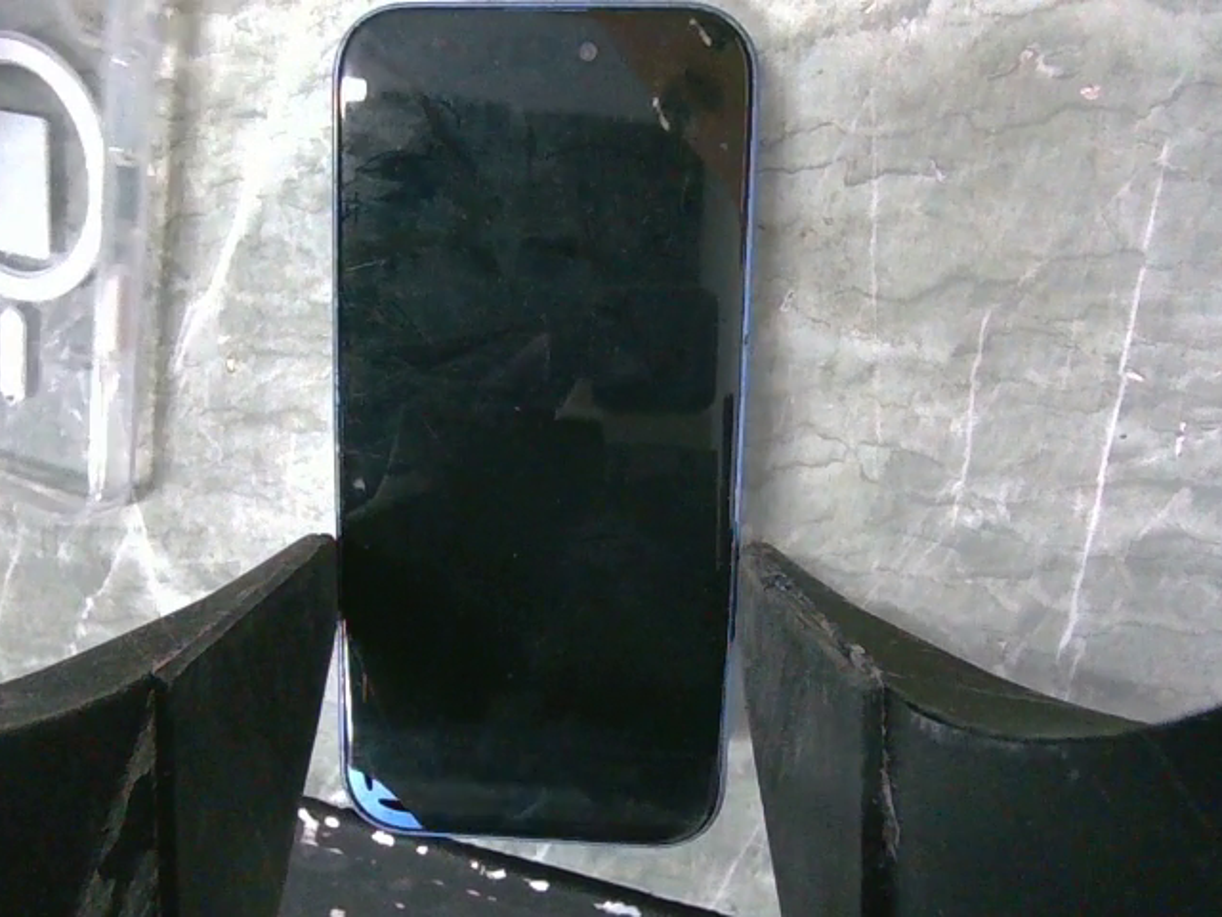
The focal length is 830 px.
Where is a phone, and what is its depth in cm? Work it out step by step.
Position in the image: (545, 134)
Opposite edges: (337, 424), (739, 424)
Apparent size = 739 - 337 = 402 px
True size ≈ 7.0 cm
Depth = focal length × true size / apparent size = 830 × 7.0 / 402 = 14.5 cm
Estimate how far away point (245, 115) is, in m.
0.168
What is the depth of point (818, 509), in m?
0.158
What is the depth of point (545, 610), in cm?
14.7
